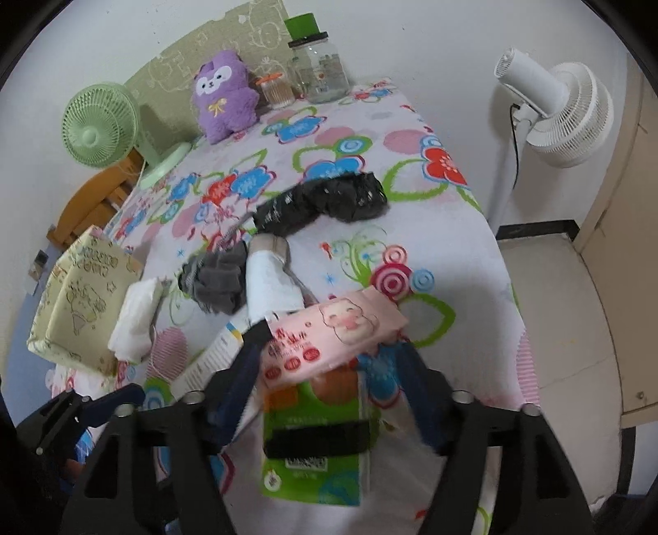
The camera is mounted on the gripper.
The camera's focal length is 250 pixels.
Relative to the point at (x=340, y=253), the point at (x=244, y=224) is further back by 2 inches.
